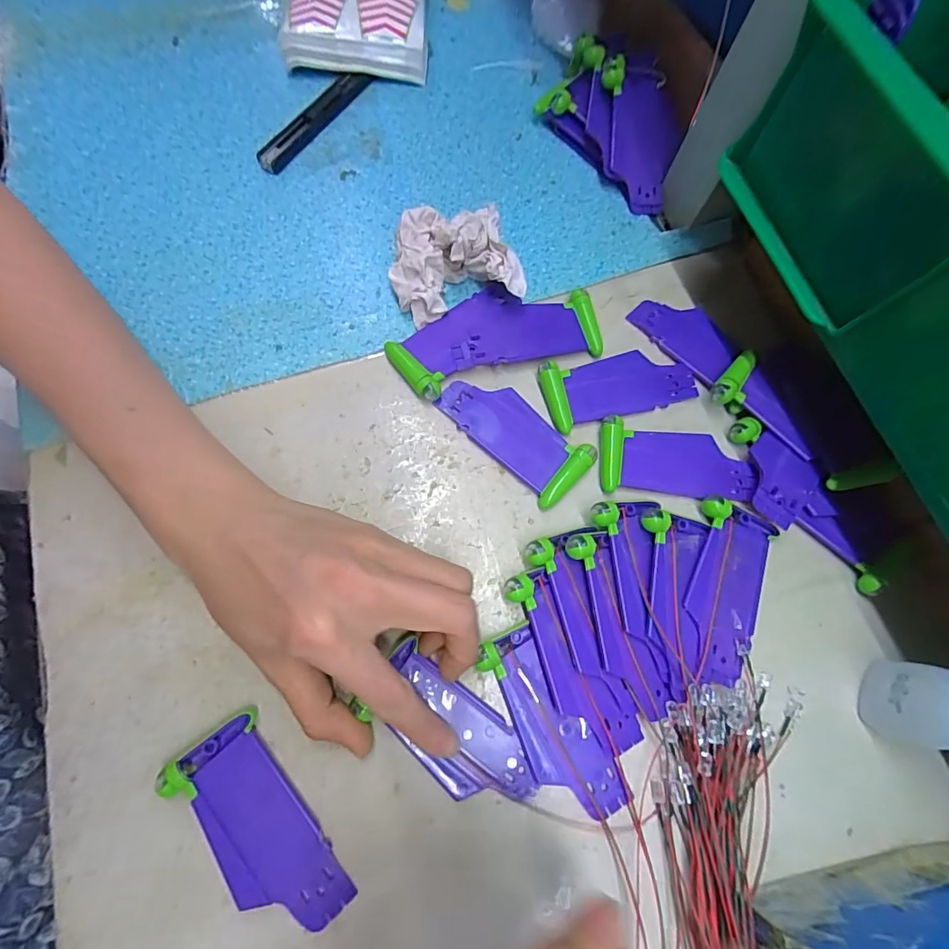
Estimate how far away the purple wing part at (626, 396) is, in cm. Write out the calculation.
Opposite edges: (548, 413), (690, 372)
Real span ≈ 8.8 cm
Apparent span = √((690 - 548)² + (413 - 372)²) = 148 px
Focal length ≈ 470 px
Distance from the camera = focal length × real span / apparent span = 470 × 8.8 / 148 = 27.9 cm
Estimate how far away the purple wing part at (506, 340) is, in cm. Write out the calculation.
Opposite edges: (389, 361), (592, 307)
Real span ≈ 12.6 cm
Apparent span = √((592 - 389)² + (361 - 307)²) = 210 px
Distance from the camera = focal length × real span / apparent span = 470 × 12.6 / 210 = 28.2 cm
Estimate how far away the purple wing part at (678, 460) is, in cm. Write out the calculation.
Opposite edges: (599, 464), (756, 476)
Real span ≈ 8.9 cm
Apparent span = √((756 - 599)² + (476 - 464)²) = 157 px
Distance from the camera = focal length × real span / apparent span = 470 × 8.9 / 157 = 26.6 cm
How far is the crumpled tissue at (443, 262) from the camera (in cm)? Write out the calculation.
Opposite edges: (391, 286), (513, 251)
Real span ≈ 7.5 cm
Apparent span = √((513 - 391)² + (286 - 251)²) = 127 px
Distance from the camera = focal length × real span / apparent span = 470 × 7.5 / 127 = 27.8 cm
